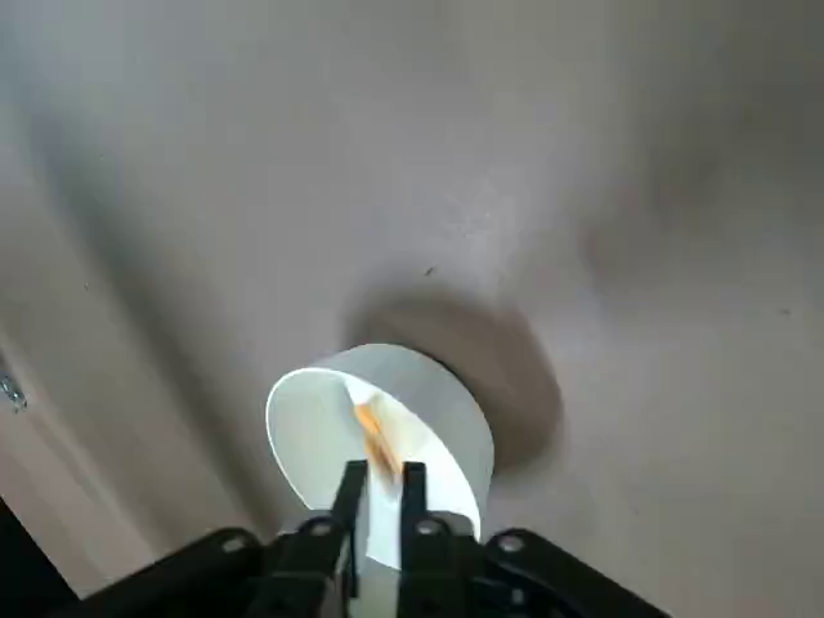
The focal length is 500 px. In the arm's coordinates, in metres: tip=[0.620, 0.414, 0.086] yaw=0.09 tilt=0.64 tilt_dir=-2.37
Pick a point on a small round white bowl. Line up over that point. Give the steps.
Small round white bowl: at (443, 399)
Spot straight below the gripper: (490, 355)
Error right in the picture ≈ -0.010 m
Error up in the picture ≈ -0.012 m
Picture right, in the arm's axes = (cos(yaw), sin(yaw)) = (cos(0.09), sin(0.09)) = (0.996, 0.090)
Picture up, in the arm's axes = (-sin(yaw), cos(yaw)) = (-0.090, 0.996)
Move = error right · picture right + error up · picture up = -0.010 · (0.996, 0.090) + (-0.012) · (-0.090, 0.996) = (-0.009, -0.013) m
New position = tip + move = (0.620, 0.414) + (-0.009, -0.013) = (0.611, 0.401) m
Length of the move = √((-0.009)² + (-0.013)²) = 0.016 m
Lined up to begin with (within 0.02 m)? 0.016 < 0.02, so yes
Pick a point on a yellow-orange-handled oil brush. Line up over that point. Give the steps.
Yellow-orange-handled oil brush: at (375, 435)
Spot straight below the gripper: (490, 355)
Error right in the picture ≈ -0.052 m
Error up in the picture ≈ -0.057 m
Picture right, in the arm's axes = (cos(yaw), sin(yaw)) = (cos(0.09), sin(0.09)) = (0.996, 0.090)
Picture up, in the arm's axes = (-sin(yaw), cos(yaw)) = (-0.090, 0.996)
Move = error right · picture right + error up · picture up = -0.052 · (0.996, 0.090) + (-0.057) · (-0.090, 0.996) = (-0.047, -0.061) m
New position = tip + move = (0.620, 0.414) + (-0.047, -0.061) = (0.573, 0.353) m
Length of the move = √((-0.047)² + (-0.061)²) = 0.077 m
Lined up to begin with (within 0.02 m)? 0.077 ≥ 0.02, so no
